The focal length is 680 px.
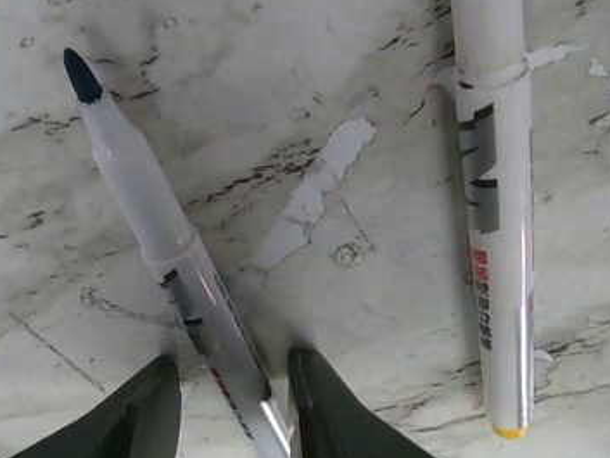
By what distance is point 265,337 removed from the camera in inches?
5.53

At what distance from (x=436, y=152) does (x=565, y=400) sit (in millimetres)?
89

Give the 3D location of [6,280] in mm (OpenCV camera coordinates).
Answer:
(-56, 10, 123)

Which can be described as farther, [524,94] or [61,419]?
[61,419]

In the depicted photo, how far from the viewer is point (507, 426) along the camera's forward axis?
0.153 m

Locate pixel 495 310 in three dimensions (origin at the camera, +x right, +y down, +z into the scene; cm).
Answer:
(3.4, 1.5, 12.4)

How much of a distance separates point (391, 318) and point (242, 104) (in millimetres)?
59

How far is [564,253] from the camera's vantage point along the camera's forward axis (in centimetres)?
12.9

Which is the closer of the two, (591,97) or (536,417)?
(591,97)

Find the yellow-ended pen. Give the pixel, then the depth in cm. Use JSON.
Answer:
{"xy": [491, 168], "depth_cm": 10.1}

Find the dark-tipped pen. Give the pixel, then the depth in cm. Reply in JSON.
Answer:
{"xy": [158, 229], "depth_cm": 10.8}

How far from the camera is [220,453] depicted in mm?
174

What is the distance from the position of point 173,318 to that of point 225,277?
0.053 feet

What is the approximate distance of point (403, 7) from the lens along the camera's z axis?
0.303ft

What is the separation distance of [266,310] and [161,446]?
0.033m

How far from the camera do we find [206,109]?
0.101m

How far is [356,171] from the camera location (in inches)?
4.38

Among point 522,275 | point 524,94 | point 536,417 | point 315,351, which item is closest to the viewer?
point 524,94

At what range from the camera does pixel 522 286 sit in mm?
119
